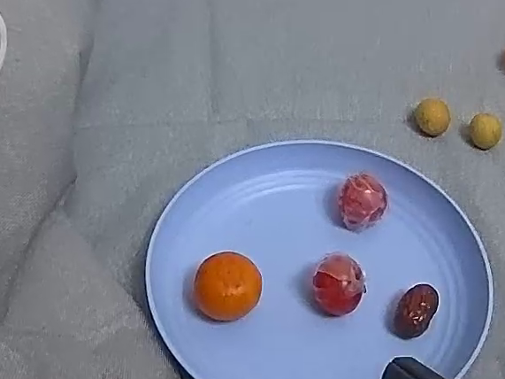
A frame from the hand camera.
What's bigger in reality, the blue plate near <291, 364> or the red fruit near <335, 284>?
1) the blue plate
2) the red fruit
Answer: 1
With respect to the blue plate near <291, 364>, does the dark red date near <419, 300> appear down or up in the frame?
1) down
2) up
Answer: 2
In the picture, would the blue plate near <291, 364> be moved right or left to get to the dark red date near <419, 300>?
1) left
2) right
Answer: 2
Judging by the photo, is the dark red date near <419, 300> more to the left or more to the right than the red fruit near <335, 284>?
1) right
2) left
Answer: 1
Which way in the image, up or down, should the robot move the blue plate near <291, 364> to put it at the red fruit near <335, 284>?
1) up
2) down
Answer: 1
